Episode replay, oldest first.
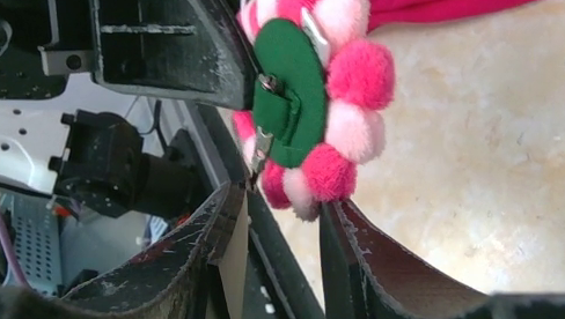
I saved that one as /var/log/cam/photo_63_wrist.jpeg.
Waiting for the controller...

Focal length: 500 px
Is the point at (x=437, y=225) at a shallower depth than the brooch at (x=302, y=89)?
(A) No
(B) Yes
A
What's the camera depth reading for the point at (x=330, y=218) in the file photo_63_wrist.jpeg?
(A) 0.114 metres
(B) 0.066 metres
A
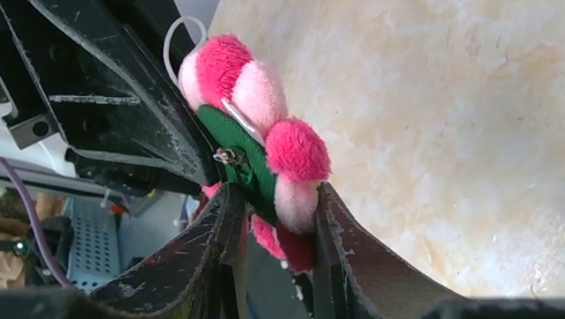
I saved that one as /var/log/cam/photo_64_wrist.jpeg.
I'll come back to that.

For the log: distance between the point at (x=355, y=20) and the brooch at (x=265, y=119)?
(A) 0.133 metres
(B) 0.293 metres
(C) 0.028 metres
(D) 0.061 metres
B
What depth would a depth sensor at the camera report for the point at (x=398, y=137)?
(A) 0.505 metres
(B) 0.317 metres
B
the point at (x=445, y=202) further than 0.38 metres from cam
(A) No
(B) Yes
A
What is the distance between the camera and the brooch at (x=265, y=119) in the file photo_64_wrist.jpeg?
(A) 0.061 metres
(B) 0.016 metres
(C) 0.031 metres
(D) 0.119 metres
D
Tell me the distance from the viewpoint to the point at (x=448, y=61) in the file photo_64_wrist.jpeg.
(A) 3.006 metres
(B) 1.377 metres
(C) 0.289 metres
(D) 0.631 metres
C
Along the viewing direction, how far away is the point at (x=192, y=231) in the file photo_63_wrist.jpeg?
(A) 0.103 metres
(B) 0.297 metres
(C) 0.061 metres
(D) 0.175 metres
A
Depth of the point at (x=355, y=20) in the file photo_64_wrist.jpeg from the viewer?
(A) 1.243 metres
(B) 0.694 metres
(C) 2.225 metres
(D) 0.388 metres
D
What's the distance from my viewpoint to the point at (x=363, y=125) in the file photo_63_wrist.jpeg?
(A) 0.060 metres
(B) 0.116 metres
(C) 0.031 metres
B
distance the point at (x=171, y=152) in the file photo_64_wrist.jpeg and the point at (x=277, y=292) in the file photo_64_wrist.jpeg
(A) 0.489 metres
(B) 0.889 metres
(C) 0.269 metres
C
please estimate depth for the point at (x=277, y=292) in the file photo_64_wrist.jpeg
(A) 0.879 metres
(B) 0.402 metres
B
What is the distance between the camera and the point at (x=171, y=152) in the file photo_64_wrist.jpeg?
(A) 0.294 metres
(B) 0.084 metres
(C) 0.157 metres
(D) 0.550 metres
C
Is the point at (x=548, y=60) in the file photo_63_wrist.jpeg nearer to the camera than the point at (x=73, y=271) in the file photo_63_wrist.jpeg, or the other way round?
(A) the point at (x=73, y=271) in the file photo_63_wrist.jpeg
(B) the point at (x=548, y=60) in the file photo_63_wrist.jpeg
B
